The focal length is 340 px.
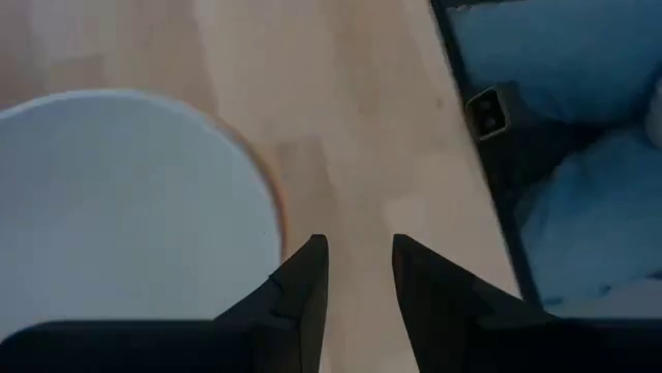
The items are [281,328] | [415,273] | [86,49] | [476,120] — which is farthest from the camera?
[476,120]

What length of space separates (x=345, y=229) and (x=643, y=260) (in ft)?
1.563

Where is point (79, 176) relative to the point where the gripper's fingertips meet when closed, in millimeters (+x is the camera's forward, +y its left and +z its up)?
(81, 156, 27)

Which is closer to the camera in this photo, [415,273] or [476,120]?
[415,273]

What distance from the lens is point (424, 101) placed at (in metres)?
0.350

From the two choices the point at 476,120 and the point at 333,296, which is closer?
the point at 333,296

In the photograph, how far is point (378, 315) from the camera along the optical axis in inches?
11.93

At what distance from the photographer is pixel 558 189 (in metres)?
0.485

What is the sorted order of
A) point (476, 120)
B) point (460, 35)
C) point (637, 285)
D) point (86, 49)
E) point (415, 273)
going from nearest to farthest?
point (415, 273)
point (86, 49)
point (476, 120)
point (460, 35)
point (637, 285)

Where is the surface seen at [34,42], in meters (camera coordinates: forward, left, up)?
(0.280, 0.252, 0.124)

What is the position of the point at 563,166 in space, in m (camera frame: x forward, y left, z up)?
(0.510, -0.353, 0.036)

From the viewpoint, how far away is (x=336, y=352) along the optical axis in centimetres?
29.0

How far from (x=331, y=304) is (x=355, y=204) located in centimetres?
9.2

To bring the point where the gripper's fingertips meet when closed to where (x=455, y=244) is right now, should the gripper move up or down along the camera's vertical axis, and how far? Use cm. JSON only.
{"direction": "down", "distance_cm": 3.5}

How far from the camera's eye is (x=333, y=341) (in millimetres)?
291

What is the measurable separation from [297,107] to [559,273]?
0.411 meters

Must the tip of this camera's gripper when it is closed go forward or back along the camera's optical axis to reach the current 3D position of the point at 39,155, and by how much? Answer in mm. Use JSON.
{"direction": "forward", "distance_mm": 63}

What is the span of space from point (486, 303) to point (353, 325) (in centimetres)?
25.5

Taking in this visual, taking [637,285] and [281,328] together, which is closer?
[281,328]

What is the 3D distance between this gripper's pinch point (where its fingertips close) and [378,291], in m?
0.213

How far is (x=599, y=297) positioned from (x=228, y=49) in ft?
1.870

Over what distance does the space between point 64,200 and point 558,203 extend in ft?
1.821

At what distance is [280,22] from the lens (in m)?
0.330

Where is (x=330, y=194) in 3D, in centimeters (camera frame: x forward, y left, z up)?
(31.2, 0.3, -0.4)

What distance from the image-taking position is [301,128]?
0.316 m

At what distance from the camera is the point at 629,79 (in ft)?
1.637

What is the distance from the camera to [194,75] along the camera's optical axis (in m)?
0.303
